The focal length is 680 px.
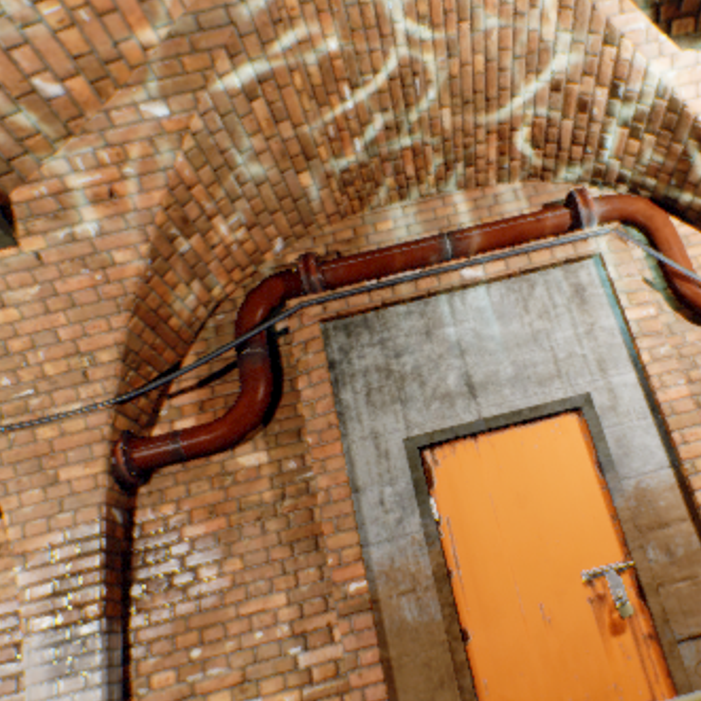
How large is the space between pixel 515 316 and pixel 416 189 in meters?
1.28

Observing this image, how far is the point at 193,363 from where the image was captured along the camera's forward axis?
4.53 metres

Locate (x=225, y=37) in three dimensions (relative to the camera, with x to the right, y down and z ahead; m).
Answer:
(-0.61, -1.60, 3.66)

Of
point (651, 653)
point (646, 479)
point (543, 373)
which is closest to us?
point (651, 653)

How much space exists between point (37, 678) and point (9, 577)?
754 millimetres

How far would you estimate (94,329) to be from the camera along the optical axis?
4.44 meters

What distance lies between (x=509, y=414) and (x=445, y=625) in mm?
1342

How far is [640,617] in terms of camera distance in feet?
12.0

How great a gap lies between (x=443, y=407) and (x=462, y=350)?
0.43 meters

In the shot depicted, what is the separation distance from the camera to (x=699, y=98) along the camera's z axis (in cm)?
389

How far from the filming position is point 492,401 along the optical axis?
4.35 m

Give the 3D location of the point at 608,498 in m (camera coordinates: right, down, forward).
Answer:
(1.61, 0.92, 3.96)

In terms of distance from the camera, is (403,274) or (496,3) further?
(403,274)

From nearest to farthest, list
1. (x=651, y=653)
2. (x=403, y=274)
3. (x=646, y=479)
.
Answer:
(x=651, y=653)
(x=646, y=479)
(x=403, y=274)

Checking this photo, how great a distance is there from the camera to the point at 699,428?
154 inches

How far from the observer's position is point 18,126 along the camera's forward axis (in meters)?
3.81

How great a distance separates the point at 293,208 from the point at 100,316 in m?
1.46

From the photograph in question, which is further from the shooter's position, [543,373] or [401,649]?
[543,373]

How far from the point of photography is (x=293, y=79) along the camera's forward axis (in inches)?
158

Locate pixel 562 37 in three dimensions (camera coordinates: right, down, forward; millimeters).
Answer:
(1255, -1830, 3860)

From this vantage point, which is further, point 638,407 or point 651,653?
point 638,407

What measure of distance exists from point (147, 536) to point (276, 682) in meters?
1.25

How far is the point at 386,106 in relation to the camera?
14.2ft
